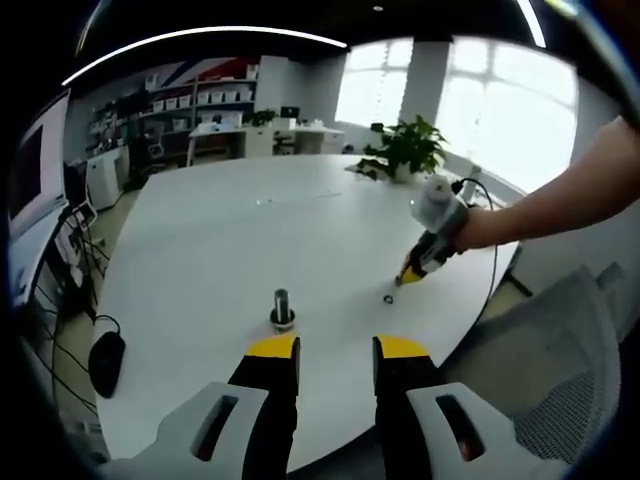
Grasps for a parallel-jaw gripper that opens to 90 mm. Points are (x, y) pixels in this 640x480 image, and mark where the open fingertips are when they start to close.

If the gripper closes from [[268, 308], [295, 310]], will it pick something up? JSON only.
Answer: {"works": true}

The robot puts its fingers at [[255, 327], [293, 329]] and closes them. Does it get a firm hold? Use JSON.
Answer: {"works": false, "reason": "misses"}

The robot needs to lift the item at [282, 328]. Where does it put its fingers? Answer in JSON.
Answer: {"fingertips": [[267, 309], [296, 309]]}

